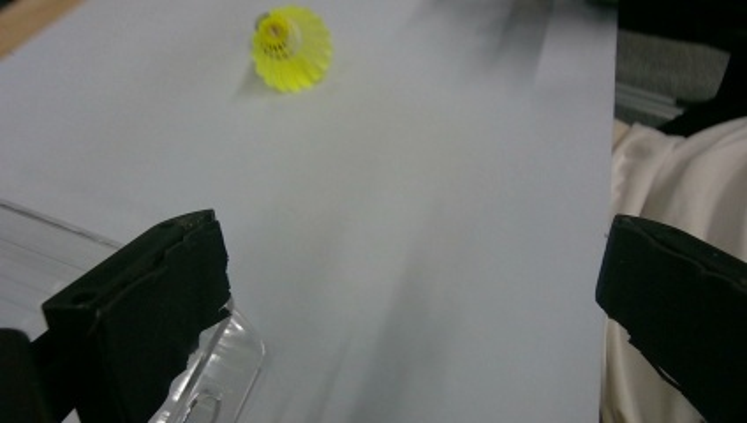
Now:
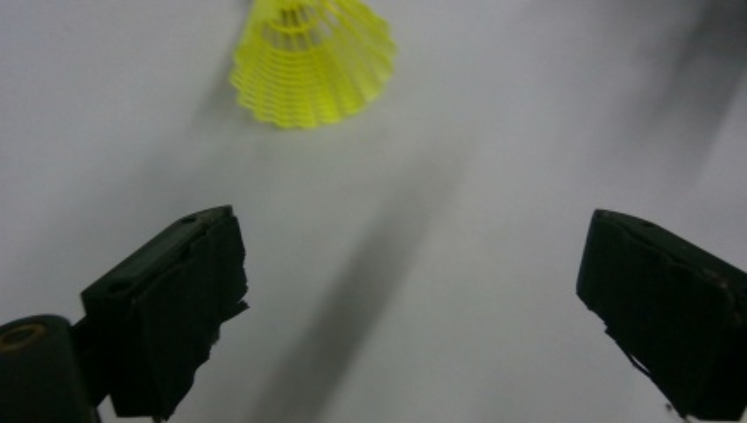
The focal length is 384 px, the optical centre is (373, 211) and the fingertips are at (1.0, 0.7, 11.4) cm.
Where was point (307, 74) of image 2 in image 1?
[290, 69]
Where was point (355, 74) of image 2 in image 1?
[314, 60]
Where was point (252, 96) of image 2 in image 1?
[263, 75]
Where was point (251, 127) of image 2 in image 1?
[265, 92]
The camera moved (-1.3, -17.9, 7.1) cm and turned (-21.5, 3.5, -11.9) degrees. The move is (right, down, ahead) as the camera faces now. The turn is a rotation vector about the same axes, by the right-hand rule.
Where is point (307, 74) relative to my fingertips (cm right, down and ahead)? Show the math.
Same point in image 1: (290, 69)
Lens distortion: small
Without the rotation = (290, 69) rotated by (21.5, -3.5, 11.9) degrees = (297, -159)
Parallax in y = -159 - 74 = -233 px
Pixels from centre = -159 - 211 = -370 px
Depth = (focal length * move down - pixels from centre * move ahead) / parallax = (384 * (-17.9) - (-370) * 7.1) / (-233) = (-6873.6 - (-2627)) / (-233) = -4246.6 / (-233) = 18.2 cm
Right of the camera = (x - centre x) * depth / focal length = (307 - 373) * 18.2 / 384 = -3.1 cm
Down from the camera = (y - centre y) * depth / focal length = (74 - 211) * 18.2 / 384 = -6.5 cm
Offset = (right, down, depth) - fingertips = (-3.1, -6.5, 18.2) - (1.0, 0.7, 11.4) = (-4.1, -7.2, 6.8) cm
Would the fingertips close on that exact spot? no
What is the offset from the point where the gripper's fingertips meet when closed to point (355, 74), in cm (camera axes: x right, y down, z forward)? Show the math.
Same point in image 1: (314, 60)
Lens distortion: small
Without the rotation = (314, 60) rotated by (21.5, -3.5, 11.9) degrees = (330, -165)
Parallax in y = -165 - 74 = -239 px
Pixels from centre = -165 - 211 = -376 px
Depth = (focal length * move down - pixels from centre * move ahead) / parallax = (384 * (-17.9) - (-376) * 7.1) / (-239) = (-6873.6 - (-2669.6)) / (-239) = -4204 / (-239) = 17.6 cm
Right of the camera = (x - centre x) * depth / focal length = (355 - 373) * 17.6 / 384 = -0.8 cm
Down from the camera = (y - centre y) * depth / focal length = (74 - 211) * 17.6 / 384 = -6.3 cm
Offset = (right, down, depth) - fingertips = (-0.8, -6.3, 17.6) - (1.0, 0.7, 11.4) = (-1.8, -7.0, 6.2) cm
Would the fingertips close on that exact spot? no
